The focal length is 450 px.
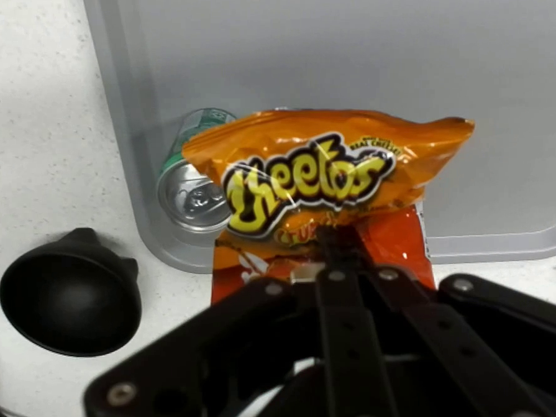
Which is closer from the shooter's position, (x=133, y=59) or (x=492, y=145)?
(x=133, y=59)

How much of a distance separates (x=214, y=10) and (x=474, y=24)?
190 mm

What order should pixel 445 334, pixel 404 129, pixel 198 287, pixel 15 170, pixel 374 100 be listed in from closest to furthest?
1. pixel 445 334
2. pixel 404 129
3. pixel 374 100
4. pixel 15 170
5. pixel 198 287

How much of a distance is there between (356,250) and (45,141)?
329 millimetres

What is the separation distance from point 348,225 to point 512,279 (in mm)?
373

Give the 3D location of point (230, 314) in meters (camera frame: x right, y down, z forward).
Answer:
(-0.012, 0.025, 0.109)

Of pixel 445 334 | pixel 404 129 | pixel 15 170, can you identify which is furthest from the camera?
pixel 15 170

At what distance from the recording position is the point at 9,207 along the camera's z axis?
407 mm

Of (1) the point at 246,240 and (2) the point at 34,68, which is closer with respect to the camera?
(1) the point at 246,240

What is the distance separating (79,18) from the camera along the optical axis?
0.329 metres

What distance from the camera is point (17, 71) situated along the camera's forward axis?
1.136 feet

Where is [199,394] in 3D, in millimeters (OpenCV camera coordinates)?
(-15, 35, 85)

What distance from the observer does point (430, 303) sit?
109 mm

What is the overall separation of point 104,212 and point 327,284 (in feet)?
1.121

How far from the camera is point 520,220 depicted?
1.398ft

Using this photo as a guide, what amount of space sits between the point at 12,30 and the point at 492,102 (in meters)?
0.375

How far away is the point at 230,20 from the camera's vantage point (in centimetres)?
33.1

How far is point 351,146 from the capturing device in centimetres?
14.9

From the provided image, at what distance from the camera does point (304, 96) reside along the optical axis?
361 mm

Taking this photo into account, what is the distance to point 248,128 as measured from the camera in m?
0.153

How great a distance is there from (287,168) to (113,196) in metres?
0.295

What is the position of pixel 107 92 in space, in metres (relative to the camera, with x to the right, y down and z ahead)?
(-0.130, -0.088, 0.339)

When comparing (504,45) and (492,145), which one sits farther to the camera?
(492,145)
